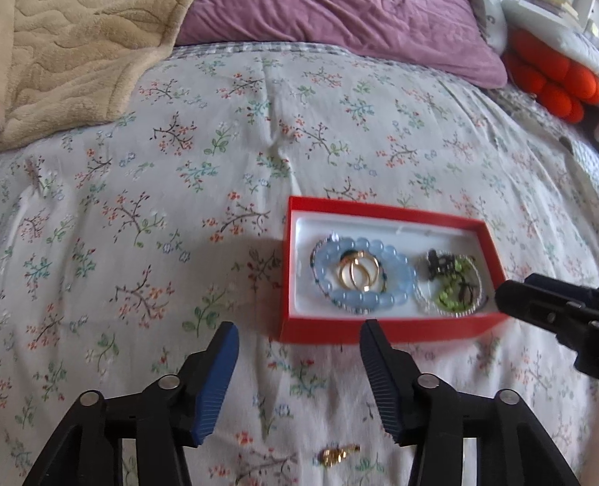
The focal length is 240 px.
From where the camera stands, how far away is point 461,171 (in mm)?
327

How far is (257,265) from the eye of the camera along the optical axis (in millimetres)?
226

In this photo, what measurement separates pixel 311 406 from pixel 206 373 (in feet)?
0.417

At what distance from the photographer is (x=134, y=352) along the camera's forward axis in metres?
0.173

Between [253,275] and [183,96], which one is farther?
[183,96]

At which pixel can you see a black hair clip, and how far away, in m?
(438, 264), 0.202 m

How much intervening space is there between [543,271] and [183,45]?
2.368 ft

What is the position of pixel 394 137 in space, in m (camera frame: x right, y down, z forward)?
(0.123, -0.137, 0.334)

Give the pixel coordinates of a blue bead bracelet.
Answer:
(329, 260)

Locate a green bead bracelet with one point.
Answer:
(451, 298)

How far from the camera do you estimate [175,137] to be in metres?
0.295

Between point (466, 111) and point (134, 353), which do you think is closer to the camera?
point (134, 353)

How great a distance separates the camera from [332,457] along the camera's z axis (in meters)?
0.154

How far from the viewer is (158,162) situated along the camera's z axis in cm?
28.4

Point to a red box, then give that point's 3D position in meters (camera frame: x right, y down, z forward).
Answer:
(416,330), at (0.081, 0.061, 0.176)

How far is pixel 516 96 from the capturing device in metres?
0.511

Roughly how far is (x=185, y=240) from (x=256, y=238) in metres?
0.063

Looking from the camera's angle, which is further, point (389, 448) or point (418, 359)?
point (418, 359)

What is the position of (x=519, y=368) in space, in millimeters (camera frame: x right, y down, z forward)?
(213, 120, 190)

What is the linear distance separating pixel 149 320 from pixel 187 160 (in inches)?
7.14

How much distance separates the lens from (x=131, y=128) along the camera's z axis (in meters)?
0.286
